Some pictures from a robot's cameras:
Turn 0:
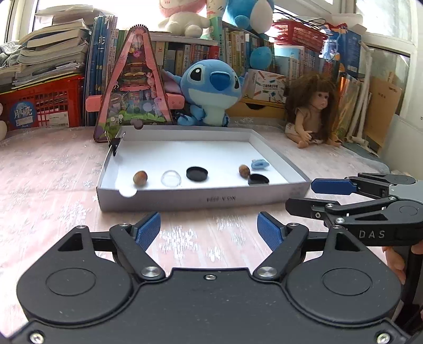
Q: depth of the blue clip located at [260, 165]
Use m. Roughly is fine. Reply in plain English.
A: Judging by eye, the blue clip located at [260, 165] is 0.36 m from the camera.
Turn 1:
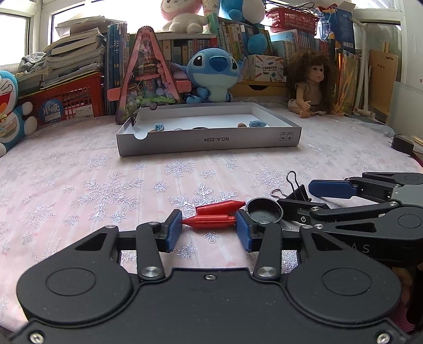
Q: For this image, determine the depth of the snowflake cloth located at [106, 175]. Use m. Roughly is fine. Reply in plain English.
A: From the lens, the snowflake cloth located at [106, 175] is about 0.23 m away.
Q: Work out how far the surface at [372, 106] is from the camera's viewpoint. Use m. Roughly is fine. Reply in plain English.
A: The depth of the surface at [372, 106] is 0.65 m.
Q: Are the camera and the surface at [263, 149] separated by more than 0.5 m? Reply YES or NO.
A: NO
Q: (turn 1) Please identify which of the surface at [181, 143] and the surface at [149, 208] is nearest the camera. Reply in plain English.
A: Between the surface at [149, 208] and the surface at [181, 143], the nearer to the camera turns out to be the surface at [149, 208].
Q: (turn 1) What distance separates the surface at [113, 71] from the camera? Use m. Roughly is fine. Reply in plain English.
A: Along the camera's viewing axis, the surface at [113, 71] is 0.49 m out.
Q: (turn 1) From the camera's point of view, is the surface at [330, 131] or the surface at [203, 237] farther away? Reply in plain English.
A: Between the surface at [203, 237] and the surface at [330, 131], the one lying at greater depth is the surface at [330, 131].
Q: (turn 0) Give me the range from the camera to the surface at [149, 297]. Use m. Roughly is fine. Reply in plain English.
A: The camera sees the surface at [149, 297] at a depth of 0.05 m.
